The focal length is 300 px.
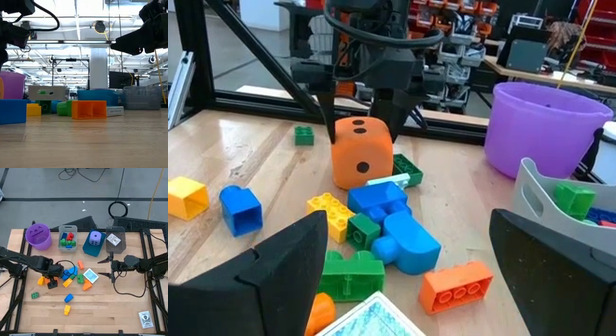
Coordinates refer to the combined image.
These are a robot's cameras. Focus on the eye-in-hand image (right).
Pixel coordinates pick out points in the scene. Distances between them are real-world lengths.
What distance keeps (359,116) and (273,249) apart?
0.585m

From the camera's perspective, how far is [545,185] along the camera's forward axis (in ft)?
1.352

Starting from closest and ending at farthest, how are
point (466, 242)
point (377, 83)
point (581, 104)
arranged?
point (377, 83) < point (466, 242) < point (581, 104)

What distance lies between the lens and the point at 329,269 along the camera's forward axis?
0.836ft

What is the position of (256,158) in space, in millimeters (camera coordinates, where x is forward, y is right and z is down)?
(455, -208, -15)

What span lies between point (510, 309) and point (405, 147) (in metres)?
0.341

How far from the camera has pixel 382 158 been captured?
397 mm

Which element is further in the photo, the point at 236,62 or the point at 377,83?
the point at 236,62

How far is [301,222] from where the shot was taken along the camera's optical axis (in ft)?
0.302

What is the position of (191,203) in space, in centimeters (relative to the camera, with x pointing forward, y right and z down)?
(31.7, -21.9, 3.8)

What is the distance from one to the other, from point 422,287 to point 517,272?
20.0 cm

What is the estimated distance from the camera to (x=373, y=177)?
40.9 cm

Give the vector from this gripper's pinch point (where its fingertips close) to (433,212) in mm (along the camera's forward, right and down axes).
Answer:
(294, 49, 40)

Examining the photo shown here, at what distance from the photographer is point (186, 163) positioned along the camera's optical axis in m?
0.410

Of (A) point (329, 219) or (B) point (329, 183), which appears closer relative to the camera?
(A) point (329, 219)

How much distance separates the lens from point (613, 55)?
3.689m

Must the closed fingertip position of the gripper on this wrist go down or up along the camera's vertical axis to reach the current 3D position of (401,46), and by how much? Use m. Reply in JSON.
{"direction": "up", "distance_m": 0.141}

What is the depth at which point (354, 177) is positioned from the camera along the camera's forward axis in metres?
0.404

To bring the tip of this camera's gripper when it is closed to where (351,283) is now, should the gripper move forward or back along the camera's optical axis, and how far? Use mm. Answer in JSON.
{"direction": "forward", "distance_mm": 148}

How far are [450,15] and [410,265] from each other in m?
1.979

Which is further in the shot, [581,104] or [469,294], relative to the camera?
[581,104]

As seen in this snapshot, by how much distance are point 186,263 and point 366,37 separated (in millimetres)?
275

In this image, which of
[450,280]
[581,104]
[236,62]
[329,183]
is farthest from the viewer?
[236,62]

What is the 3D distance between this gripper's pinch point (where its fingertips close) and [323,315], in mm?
161

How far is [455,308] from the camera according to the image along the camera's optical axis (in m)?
0.279

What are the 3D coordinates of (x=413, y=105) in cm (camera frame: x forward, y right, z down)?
(39.4, 2.8, -8.2)

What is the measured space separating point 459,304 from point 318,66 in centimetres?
28.5
